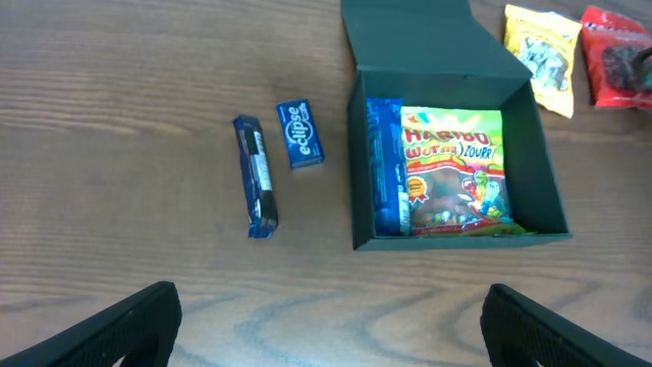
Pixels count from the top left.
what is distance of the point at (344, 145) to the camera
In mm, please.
405 millimeters
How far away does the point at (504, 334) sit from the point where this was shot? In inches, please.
3.3 inches
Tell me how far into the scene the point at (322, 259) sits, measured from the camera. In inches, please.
14.2 inches
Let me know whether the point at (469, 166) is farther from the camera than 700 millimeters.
no
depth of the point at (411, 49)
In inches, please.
15.4 inches
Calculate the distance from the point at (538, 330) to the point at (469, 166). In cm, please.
35.3 centimeters
